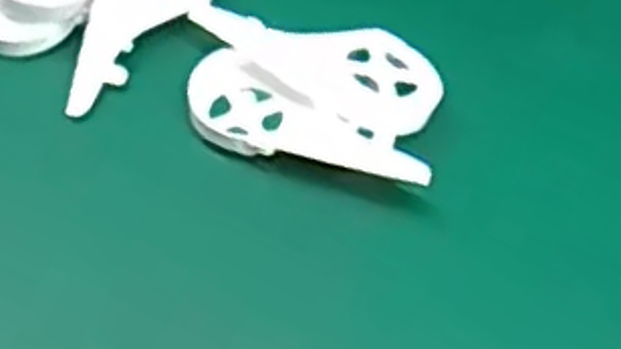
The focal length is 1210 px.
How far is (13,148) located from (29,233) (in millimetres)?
36

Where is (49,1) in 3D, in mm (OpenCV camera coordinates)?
(-100, -67, 459)

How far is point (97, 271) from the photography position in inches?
16.90

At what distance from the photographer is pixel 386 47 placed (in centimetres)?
45.6

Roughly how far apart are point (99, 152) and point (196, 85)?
4.4 cm

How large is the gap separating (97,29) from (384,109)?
0.114 metres

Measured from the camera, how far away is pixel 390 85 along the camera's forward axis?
1.444 feet

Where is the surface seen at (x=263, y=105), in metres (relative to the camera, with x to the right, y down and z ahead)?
(-0.018, -0.026, 0.454)

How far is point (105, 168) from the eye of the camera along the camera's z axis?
0.448 metres

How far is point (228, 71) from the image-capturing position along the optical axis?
0.457 meters

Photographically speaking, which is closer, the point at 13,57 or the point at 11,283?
the point at 11,283

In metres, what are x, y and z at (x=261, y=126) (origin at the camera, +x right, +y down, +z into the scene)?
(-0.018, -0.018, 0.450)

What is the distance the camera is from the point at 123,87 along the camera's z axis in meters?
0.457

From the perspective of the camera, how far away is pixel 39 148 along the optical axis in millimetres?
450

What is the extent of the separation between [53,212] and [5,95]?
0.053m

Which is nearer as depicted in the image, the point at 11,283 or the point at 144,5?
the point at 11,283

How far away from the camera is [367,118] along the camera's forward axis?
17.06 inches

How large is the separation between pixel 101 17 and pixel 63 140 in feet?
0.163

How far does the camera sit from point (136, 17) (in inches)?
18.13
